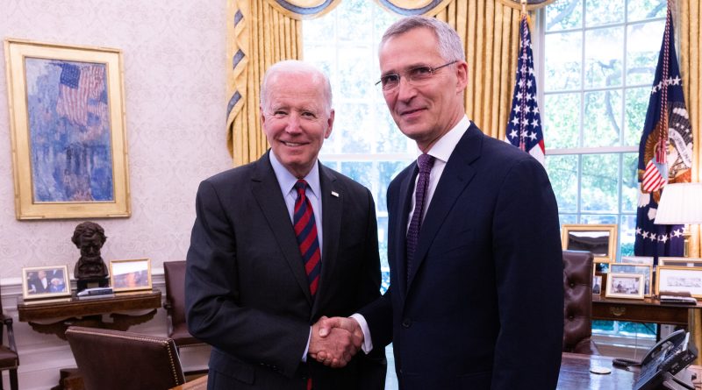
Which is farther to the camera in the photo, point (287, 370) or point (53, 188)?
point (53, 188)

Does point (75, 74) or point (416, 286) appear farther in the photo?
point (75, 74)

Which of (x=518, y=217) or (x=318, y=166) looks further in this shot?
(x=318, y=166)

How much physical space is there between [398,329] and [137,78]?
4120 millimetres

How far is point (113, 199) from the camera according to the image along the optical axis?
4504 millimetres

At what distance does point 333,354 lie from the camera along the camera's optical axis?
1462 millimetres

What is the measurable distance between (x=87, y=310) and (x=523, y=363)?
12.1ft

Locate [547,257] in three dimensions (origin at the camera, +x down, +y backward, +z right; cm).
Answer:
(15, -121, 49)

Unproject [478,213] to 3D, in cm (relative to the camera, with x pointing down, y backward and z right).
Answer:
(5, -125, 33)

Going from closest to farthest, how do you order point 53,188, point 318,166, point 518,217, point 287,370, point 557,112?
point 518,217, point 287,370, point 318,166, point 53,188, point 557,112

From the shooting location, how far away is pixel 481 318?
4.20 ft

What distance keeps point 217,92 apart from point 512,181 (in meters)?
4.25

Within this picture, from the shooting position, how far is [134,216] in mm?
4629

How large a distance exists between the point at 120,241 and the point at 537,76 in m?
4.45

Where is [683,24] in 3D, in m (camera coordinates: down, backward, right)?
(-1.46, -4.18, 2.84)

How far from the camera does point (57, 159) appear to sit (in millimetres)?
4316

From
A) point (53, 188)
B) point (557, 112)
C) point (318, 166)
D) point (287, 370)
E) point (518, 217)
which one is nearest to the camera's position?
point (518, 217)

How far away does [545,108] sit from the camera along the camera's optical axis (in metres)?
5.09

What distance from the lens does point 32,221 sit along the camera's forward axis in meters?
4.24

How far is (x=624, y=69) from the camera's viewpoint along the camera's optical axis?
475 centimetres

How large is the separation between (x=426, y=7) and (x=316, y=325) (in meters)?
4.11

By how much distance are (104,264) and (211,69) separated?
2.11 metres

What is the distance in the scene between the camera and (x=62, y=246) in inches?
171
